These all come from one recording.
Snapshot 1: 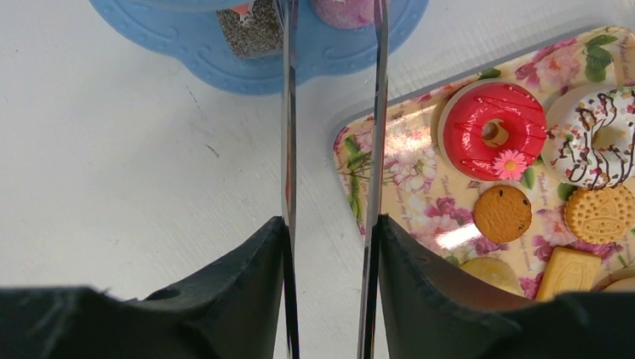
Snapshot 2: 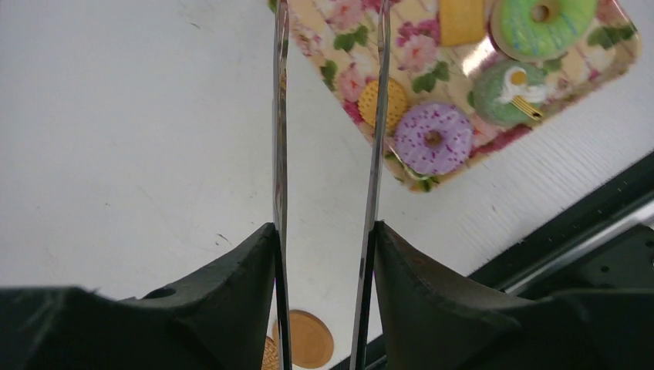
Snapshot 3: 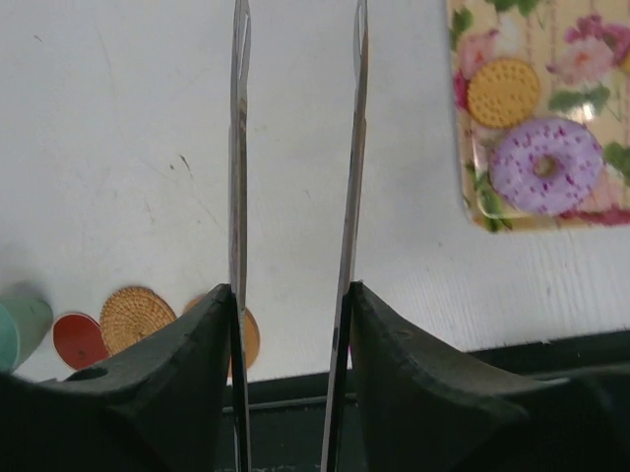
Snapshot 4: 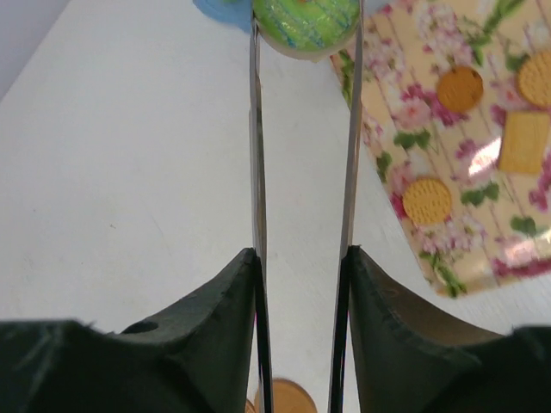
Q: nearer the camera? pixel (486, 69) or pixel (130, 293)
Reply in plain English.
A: It's pixel (486, 69).
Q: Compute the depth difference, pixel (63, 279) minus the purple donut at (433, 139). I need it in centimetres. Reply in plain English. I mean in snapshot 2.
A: by 31.9 centimetres
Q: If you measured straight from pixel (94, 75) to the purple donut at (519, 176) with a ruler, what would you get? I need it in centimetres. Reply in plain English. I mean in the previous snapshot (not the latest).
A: It comes to 40.3 centimetres.
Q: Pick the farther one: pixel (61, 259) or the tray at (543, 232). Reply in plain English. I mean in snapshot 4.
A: Pixel (61, 259) is further.
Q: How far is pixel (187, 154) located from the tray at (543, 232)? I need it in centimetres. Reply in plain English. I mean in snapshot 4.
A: Roughly 41.8 centimetres.
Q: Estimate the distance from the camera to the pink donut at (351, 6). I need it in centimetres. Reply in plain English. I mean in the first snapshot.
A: Maybe 21.3 centimetres.
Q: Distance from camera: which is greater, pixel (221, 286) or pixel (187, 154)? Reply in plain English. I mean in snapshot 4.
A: I'd go with pixel (187, 154).
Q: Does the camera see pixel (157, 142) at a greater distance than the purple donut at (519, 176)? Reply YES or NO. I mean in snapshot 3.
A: YES
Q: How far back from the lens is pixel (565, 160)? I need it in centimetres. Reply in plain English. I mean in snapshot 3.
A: Maybe 28.8 centimetres.
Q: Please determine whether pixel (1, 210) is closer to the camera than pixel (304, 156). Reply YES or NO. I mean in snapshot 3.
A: NO
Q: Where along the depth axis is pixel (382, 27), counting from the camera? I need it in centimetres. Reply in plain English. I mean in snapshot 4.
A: The depth is 36.8 centimetres.
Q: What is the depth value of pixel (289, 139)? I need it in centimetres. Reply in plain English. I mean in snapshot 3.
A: Pixel (289, 139) sits about 37.5 centimetres away.
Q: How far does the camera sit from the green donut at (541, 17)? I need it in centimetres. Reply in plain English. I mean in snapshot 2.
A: Estimated at 24.9 centimetres.
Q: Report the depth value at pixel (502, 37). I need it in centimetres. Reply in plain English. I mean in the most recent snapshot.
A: 32.2 centimetres.
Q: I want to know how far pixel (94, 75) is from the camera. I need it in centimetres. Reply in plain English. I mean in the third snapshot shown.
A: The camera is 42.0 centimetres from pixel (94, 75).
